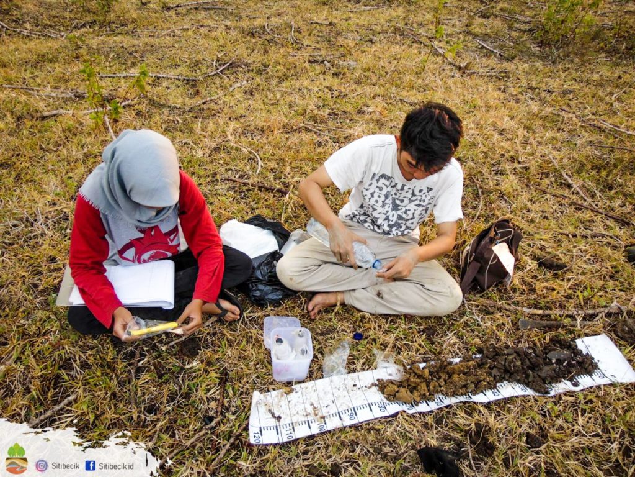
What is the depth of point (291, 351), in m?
2.152
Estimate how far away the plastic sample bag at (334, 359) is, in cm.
229.5
